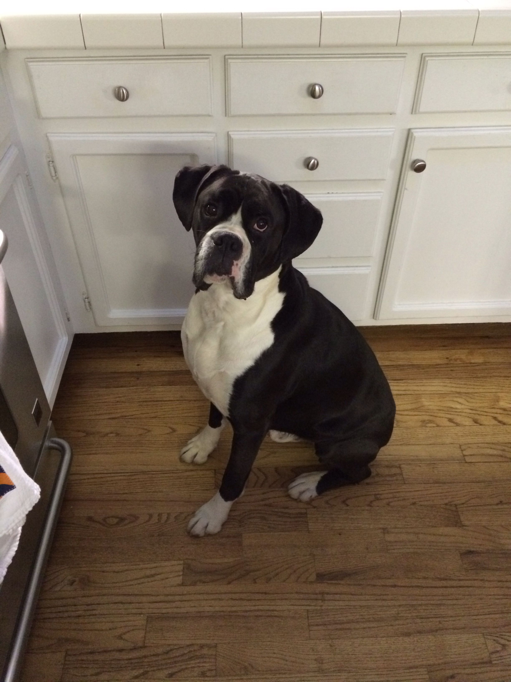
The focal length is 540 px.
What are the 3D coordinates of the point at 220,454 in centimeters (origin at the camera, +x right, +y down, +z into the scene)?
(-10, 33, 160)

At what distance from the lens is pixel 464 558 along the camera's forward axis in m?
1.39

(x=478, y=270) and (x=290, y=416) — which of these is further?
(x=478, y=270)

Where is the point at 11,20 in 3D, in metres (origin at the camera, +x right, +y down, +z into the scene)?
(-0.53, -0.69, 1.18)

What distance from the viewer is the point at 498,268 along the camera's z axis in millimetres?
1743

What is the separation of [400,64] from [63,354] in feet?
4.08

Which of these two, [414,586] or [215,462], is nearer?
[414,586]

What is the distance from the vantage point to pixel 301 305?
1.21m

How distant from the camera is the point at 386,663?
121 cm

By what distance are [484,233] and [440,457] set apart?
0.69 metres

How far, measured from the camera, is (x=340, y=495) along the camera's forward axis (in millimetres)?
1509

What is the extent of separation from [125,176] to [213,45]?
15.9 inches

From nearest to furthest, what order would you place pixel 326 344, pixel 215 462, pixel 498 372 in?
pixel 326 344, pixel 215 462, pixel 498 372

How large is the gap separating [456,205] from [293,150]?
1.69ft

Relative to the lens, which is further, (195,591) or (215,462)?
(215,462)

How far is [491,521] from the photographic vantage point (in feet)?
4.82

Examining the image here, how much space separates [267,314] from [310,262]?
547mm

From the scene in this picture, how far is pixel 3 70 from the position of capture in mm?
1266

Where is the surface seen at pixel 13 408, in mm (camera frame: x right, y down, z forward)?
(-489, 136, 1099)

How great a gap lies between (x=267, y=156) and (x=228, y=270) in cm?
54

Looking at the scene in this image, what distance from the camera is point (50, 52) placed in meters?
1.25

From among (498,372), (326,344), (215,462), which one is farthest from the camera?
(498,372)

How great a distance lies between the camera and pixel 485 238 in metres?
1.66
